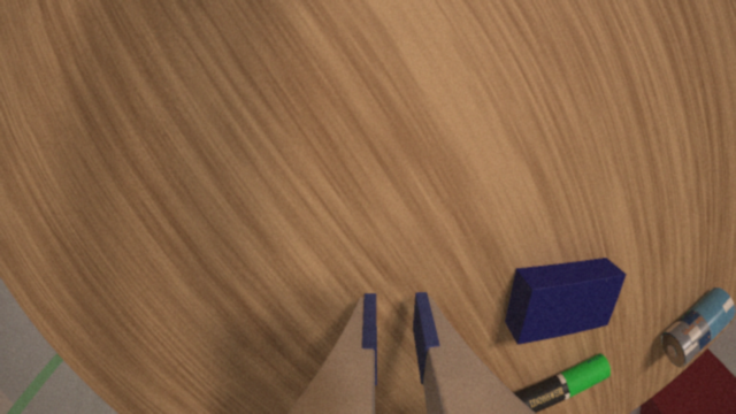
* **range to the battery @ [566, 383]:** 15.5 cm.
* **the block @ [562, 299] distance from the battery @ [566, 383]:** 7.9 cm.
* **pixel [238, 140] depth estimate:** 11.9 cm.
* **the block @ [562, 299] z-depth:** 12.6 cm.
